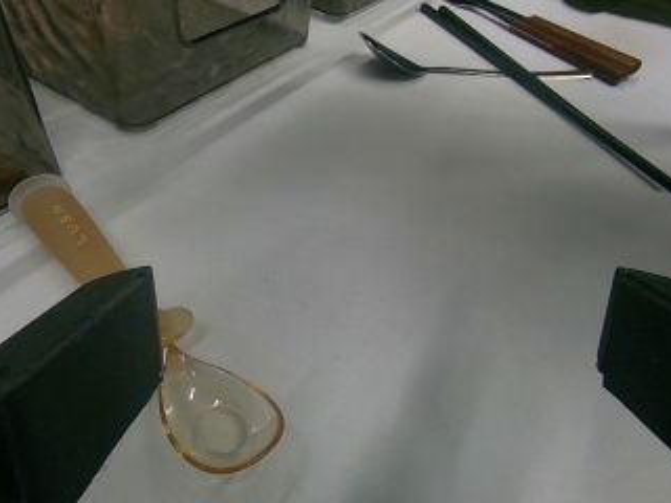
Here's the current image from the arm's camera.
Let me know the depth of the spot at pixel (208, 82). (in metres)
0.237 m.

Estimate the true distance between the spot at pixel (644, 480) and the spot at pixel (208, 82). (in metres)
0.247 m.

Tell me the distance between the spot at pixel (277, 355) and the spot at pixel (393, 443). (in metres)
0.045 m.

